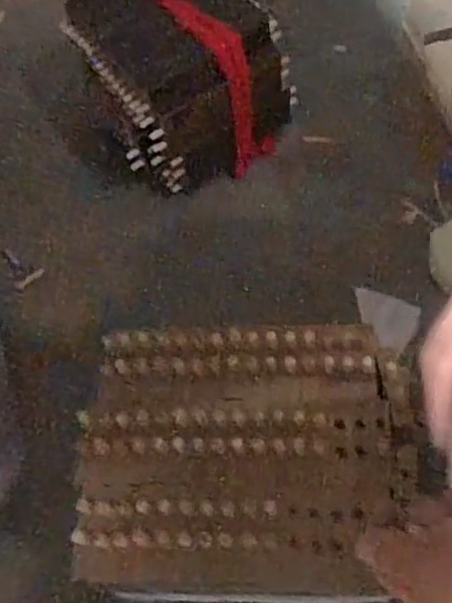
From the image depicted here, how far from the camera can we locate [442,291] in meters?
0.732

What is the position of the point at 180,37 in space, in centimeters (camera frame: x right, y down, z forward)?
(-5.3, -32.6, 78.2)

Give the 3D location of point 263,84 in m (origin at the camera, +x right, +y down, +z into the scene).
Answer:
(0.052, -0.290, 0.840)

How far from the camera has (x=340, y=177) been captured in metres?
0.865

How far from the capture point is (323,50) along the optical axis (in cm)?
95.9

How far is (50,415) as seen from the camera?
0.716 m

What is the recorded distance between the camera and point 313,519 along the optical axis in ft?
1.532

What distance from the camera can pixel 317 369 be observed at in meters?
0.511

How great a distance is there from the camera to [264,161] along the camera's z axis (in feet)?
2.850

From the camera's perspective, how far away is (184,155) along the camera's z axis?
2.747 ft

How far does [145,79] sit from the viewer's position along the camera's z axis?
31.62 inches
